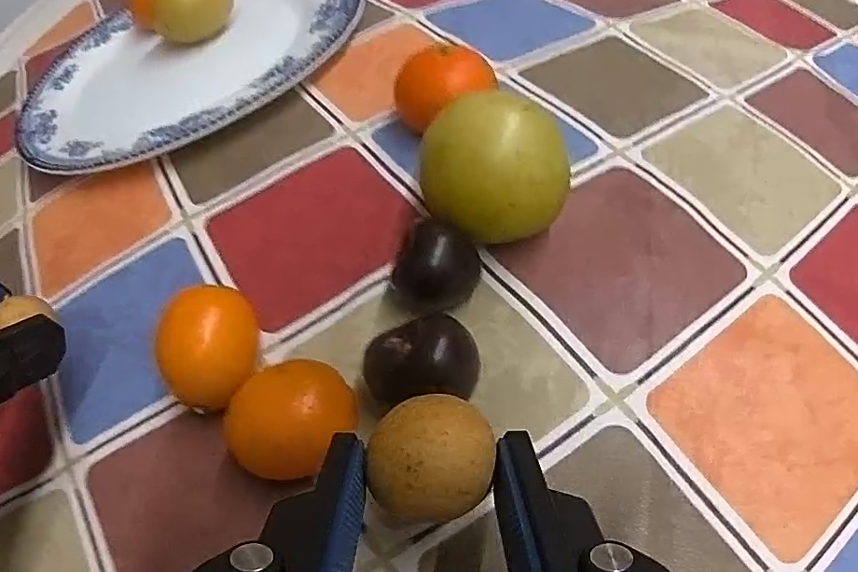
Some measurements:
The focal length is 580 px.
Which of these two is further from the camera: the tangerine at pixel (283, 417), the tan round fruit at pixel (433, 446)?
the tangerine
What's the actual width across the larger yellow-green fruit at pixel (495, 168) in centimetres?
4.5 cm
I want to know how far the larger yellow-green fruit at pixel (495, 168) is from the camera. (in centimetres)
16.1 cm
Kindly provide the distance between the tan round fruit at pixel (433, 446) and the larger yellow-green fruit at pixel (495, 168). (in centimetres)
8.7 cm
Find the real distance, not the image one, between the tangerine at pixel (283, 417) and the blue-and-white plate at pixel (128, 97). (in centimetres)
23.9 cm
